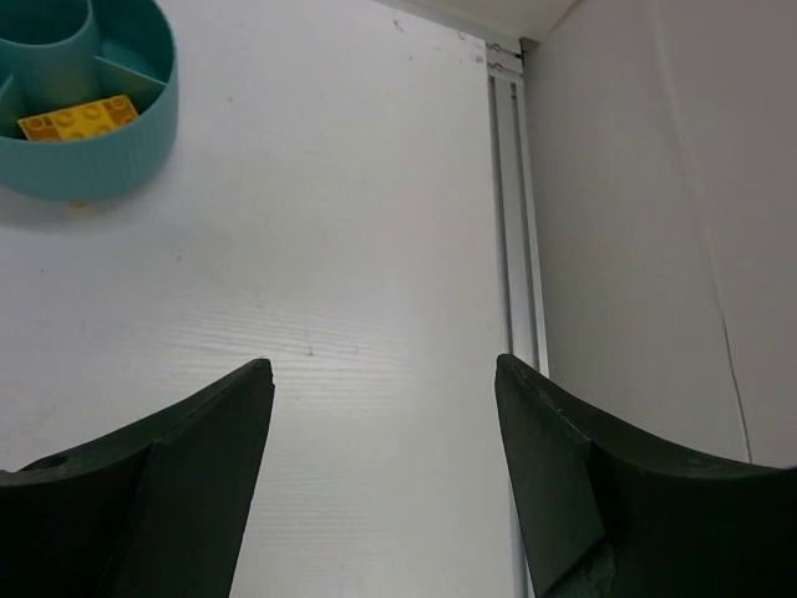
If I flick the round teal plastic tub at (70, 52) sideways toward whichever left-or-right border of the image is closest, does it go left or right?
Left.
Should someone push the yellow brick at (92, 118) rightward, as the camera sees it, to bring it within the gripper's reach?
Yes.
